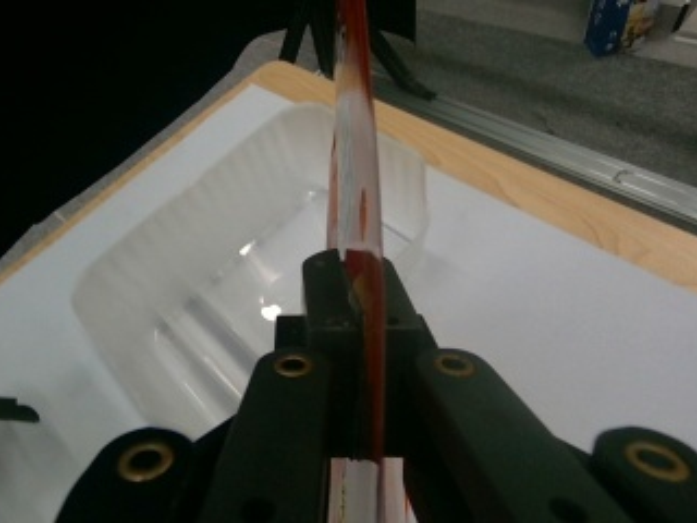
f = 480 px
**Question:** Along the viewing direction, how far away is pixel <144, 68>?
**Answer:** I'd estimate 126.0 cm.

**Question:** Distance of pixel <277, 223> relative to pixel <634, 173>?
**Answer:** I get 108.5 cm.

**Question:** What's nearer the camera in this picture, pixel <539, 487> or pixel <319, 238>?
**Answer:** Looks like pixel <539, 487>.

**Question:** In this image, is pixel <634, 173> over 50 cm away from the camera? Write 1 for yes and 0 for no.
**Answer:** 1

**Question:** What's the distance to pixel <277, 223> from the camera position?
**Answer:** It's 42.2 cm away.

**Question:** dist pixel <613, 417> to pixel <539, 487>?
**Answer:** About 30.1 cm.

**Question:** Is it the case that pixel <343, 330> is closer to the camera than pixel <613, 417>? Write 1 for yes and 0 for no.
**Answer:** 1

